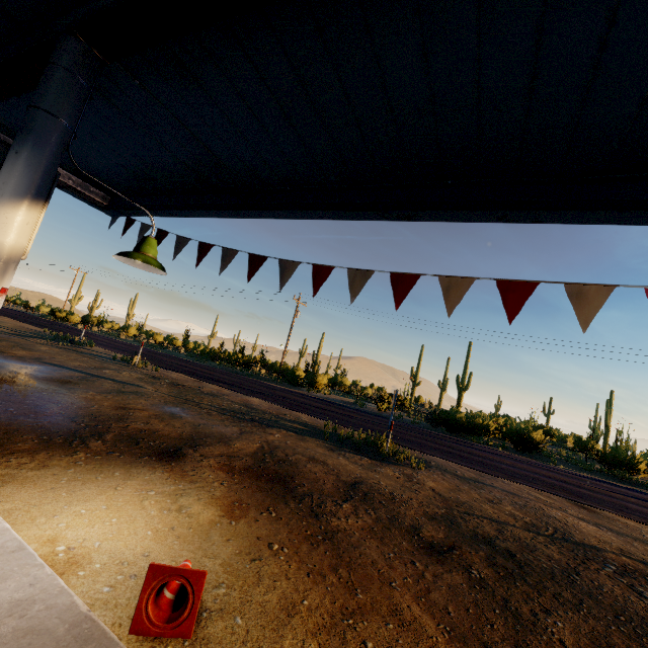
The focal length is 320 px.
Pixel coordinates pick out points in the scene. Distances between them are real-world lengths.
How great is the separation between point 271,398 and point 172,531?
11504 mm

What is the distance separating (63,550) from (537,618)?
15.6 ft

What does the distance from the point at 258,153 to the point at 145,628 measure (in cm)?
436

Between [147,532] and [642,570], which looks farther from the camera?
[642,570]

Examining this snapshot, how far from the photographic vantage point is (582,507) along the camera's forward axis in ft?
27.6

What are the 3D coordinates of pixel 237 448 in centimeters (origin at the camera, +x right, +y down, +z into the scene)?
(-176, 253, 661)

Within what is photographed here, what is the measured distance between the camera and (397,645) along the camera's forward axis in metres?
2.69

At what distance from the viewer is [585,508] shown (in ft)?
27.5

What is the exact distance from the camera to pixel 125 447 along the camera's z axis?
534 centimetres

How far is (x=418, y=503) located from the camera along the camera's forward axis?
19.2 feet

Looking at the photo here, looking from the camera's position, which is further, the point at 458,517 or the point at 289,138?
the point at 458,517

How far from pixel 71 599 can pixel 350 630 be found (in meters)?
2.13

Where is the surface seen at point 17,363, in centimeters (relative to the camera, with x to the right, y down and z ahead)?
(-917, 120, 970)

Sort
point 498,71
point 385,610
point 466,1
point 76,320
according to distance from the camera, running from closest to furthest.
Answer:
point 466,1, point 498,71, point 385,610, point 76,320

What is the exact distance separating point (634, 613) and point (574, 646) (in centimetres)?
151

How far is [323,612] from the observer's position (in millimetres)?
2854

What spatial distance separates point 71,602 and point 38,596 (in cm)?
21

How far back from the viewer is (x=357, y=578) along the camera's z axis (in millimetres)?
3455

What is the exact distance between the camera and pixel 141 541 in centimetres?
321

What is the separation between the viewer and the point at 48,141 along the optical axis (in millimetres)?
2436

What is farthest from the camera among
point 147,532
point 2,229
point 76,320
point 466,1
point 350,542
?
point 76,320

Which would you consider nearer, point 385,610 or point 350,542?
point 385,610

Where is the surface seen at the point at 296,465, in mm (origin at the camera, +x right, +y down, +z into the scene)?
(-550, 2791, 6402)
